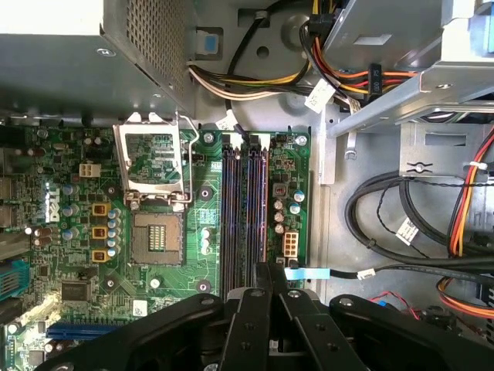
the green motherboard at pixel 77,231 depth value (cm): 24
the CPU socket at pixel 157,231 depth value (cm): 24
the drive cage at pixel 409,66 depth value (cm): 21
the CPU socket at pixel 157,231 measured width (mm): 41
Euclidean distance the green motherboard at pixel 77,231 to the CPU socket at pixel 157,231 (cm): 6
